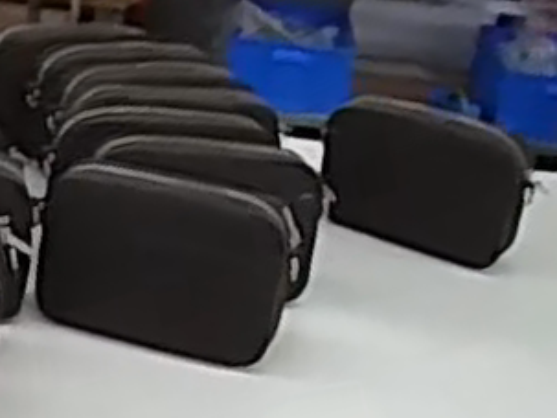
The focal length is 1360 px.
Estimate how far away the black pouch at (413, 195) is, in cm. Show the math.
Opposite edges: (322, 146), (524, 211)
Actual size ~ 19.2 cm
Size in the image = sqrt((524 - 322)**2 + (211 - 146)**2) = 212 px
Distance = focal length * actual size / size in the image = 1360 * 19.2 / 212 = 123.2 cm
